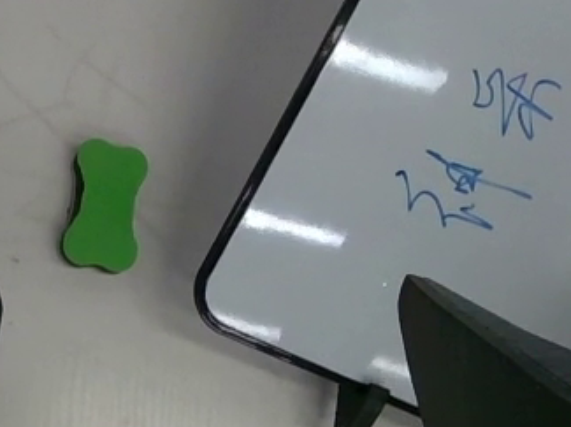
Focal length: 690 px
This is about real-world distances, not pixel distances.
Query: I want to know how far the spot at pixel (13,362) is from the spot at pixel (399,403).
Result: About 21.3 cm.
Query: I want to know how far the spot at pixel (132,50) is from the spot at pixel (0,46).
Result: About 7.9 cm.
Query: I want to know how far the spot at pixel (341,122) is from the spot at pixel (178,278).
Result: About 13.0 cm.
Query: Compute the depth of the spot at pixel (341,122) in camera coordinates.
Result: About 34.0 cm.
Query: please estimate depth for the spot at pixel (132,50)
Result: About 41.5 cm.
Query: depth of the spot at pixel (13,362)
Result: About 33.5 cm.
Query: Find out if the spot at pixel (178,278) is farther than 94 cm from the camera
Result: No.
